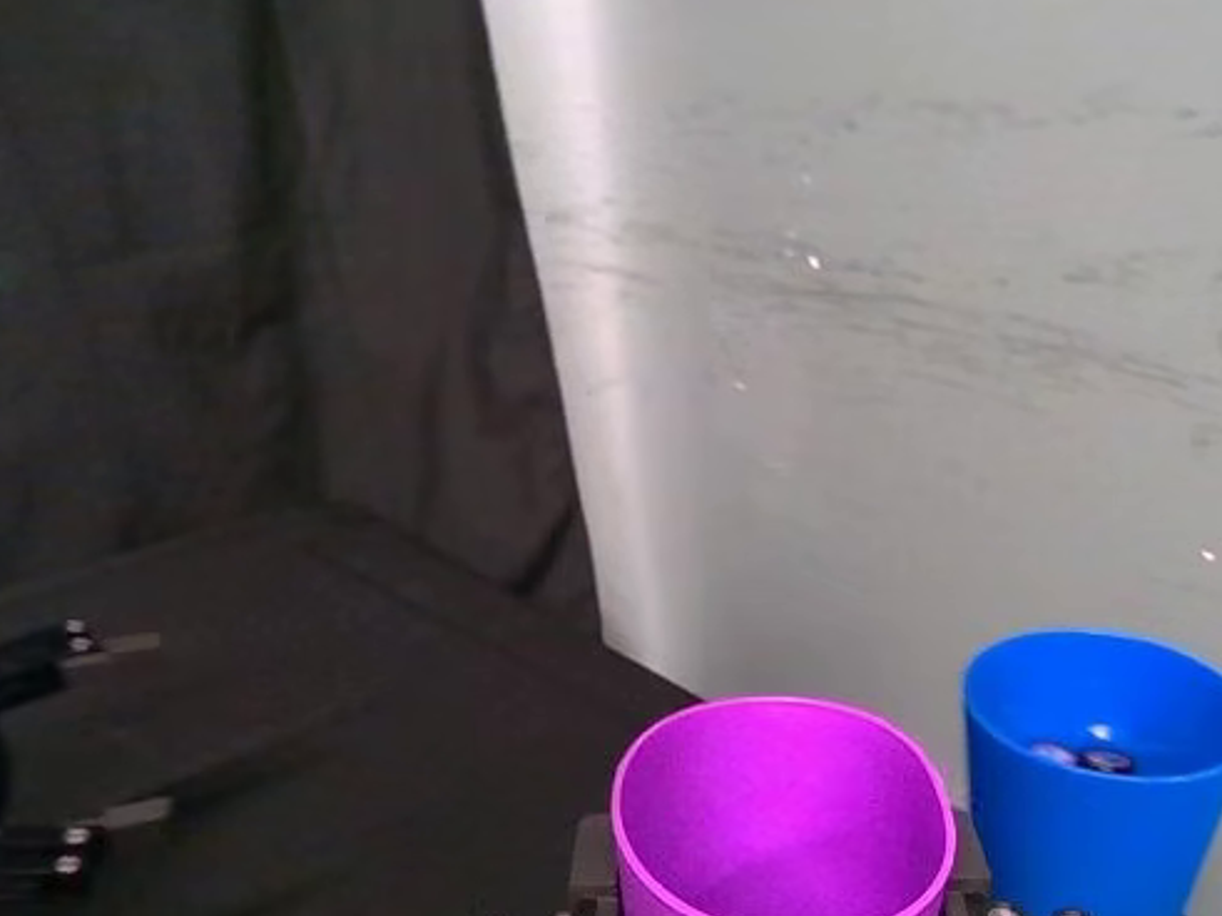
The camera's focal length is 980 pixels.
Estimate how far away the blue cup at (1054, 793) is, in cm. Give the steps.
Physical size ≈ 5.4 cm
Endpoints: (967, 758), (1209, 855)
Size in pixels = √((1209 - 967)² + (855 - 758)²) = 261 px
Depth = focal length · physical size / size in pixels = 980 · 5.4 / 261 = 20.3 cm
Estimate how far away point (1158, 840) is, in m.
0.200
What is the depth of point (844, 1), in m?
0.646
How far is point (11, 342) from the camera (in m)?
0.671
